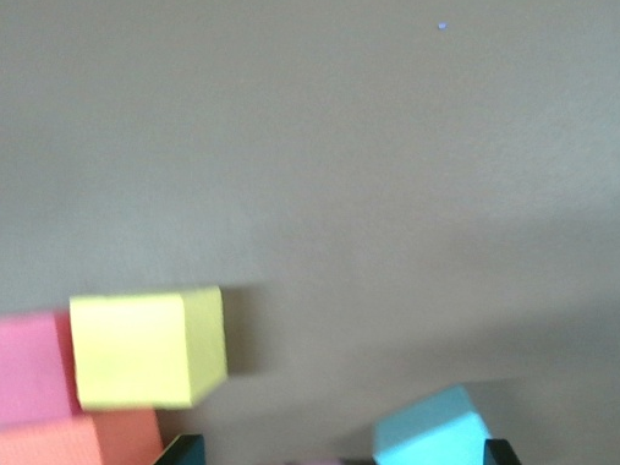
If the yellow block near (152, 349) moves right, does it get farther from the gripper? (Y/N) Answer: N
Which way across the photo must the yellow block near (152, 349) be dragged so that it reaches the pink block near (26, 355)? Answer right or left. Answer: Left
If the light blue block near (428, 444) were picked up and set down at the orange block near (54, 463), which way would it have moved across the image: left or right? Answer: Left
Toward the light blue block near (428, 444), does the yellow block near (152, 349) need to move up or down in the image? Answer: Down
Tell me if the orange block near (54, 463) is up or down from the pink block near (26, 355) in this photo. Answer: Down
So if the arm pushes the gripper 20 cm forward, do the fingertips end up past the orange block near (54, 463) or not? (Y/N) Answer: Y
